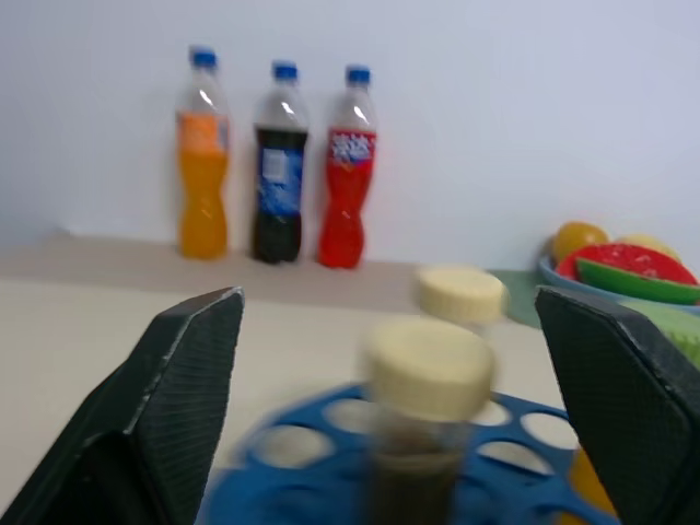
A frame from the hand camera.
What is the depth value of the surface at (x=86, y=228), in millimeters? A rough figure will do.
595 mm or so.
Could you estimate how far the surface at (x=288, y=93) is from the camera, in millimeters? A rough figure will do.
520 mm from the camera.
Between the surface at (x=662, y=428) and the surface at (x=392, y=97), which is further from where the shot was taken?
It's the surface at (x=392, y=97).
Figure out whether the surface at (x=314, y=477) or the surface at (x=338, y=173) is nearer the camera.
Closer: the surface at (x=314, y=477)
Using depth, how far is the surface at (x=288, y=93) from the surface at (x=159, y=386), in millimeters? A rough figure will do.
Roughly 511 mm in a straight line.
Need depth of the surface at (x=159, y=386) from the camera. Report lengths in millimeters. A rough figure will do.
Somewhere near 62 mm.
